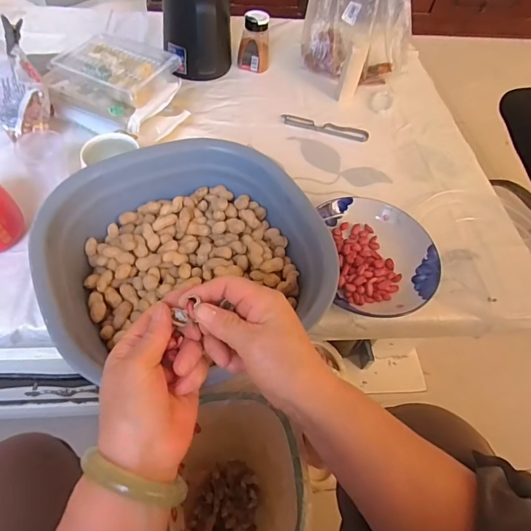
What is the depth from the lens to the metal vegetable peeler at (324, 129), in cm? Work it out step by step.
Opposite edges: (280, 117), (368, 138)
Actual size across the line of sight ~ 16.7 cm
Size in the image = sqrt((368 - 280)**2 + (138 - 117)**2) = 90 px
Focal length ~ 410 px
Depth = focal length * actual size / size in the image = 410 * 16.7 / 90 = 76.1 cm
